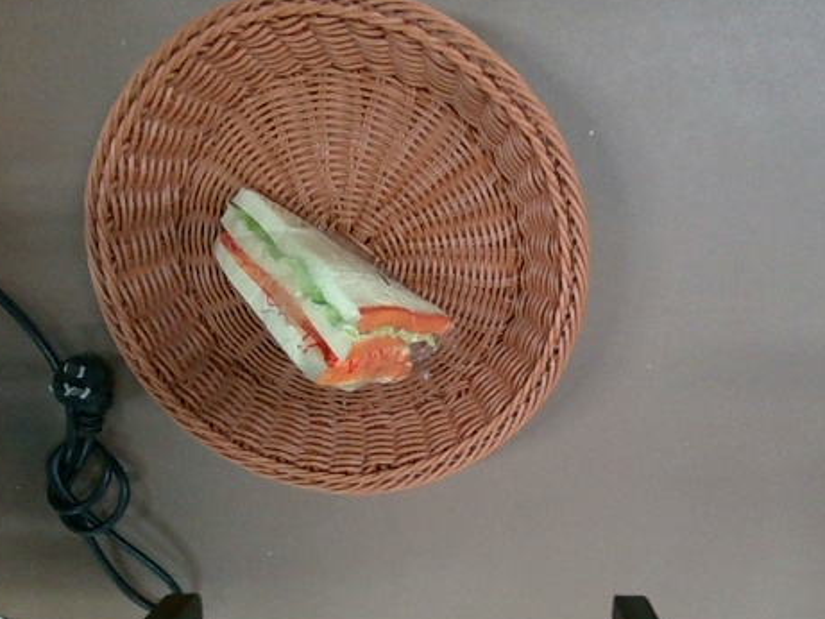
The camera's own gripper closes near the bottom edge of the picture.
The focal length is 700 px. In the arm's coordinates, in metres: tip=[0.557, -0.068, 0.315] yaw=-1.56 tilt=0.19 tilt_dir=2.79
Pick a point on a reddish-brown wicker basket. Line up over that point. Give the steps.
Reddish-brown wicker basket: at (425, 106)
Spot straight below the gripper: (473, 308)
Error right in the image ≈ -0.028 m
Error up in the image ≈ 0.121 m
Image right, in the arm's axes = (cos(yaw), sin(yaw)) = (cos(-1.56), sin(-1.56)) = (0.011, -1.000)
Image up, in the arm's axes = (-sin(yaw), cos(yaw)) = (1.000, 0.011)
Move = error right × image right + error up × image up = -0.028 × (0.011, -1.000) + 0.121 × (1.000, 0.011) = (0.121, 0.029) m
New position = tip + move = (0.557, -0.068) + (0.121, 0.029) = (0.678, -0.039) m
Length of the move = √(0.121² + 0.029²) = 0.124 m
Lined up already (within 0.02 m)? 0.124 ≥ 0.02, so no
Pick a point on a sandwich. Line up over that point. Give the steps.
Sandwich: at (324, 292)
Spot straight below the gripper: (473, 308)
Error right in the image ≈ -0.073 m
Error up in the image ≈ 0.030 m
Image right, in the arm's axes = (cos(yaw), sin(yaw)) = (cos(-1.56), sin(-1.56)) = (0.011, -1.000)
Image up, in the arm's axes = (-sin(yaw), cos(yaw)) = (1.000, 0.011)
Move = error right × image right + error up × image up = -0.073 × (0.011, -1.000) + 0.030 × (1.000, 0.011) = (0.029, 0.073) m
New position = tip + move = (0.557, -0.068) + (0.029, 0.073) = (0.586, 0.005) m
Length of the move = √(0.029² + 0.073²) = 0.079 m
Lined up already (within 0.02 m)? 0.079 ≥ 0.02, so no
